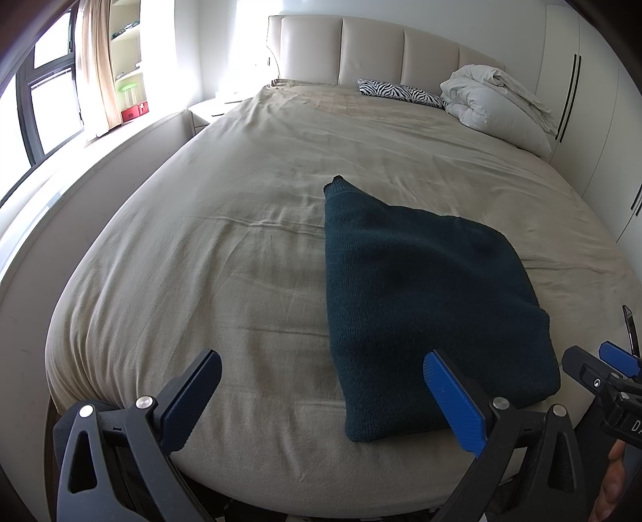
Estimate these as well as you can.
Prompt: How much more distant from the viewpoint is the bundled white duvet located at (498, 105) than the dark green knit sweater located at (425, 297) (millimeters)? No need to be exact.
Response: 582 mm

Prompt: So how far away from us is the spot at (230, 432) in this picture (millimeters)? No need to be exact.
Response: 152 mm

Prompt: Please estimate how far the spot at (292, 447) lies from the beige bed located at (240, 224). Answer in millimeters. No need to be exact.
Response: 257 mm

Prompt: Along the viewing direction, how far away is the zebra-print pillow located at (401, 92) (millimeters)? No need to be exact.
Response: 1169 mm

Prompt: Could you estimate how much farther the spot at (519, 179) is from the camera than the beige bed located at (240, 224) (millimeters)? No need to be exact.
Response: 236 mm

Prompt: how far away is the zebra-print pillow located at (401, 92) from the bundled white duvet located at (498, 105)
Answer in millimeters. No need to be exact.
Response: 641 mm

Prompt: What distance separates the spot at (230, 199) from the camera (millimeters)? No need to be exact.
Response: 335 mm

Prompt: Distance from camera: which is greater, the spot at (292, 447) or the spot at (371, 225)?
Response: the spot at (371, 225)

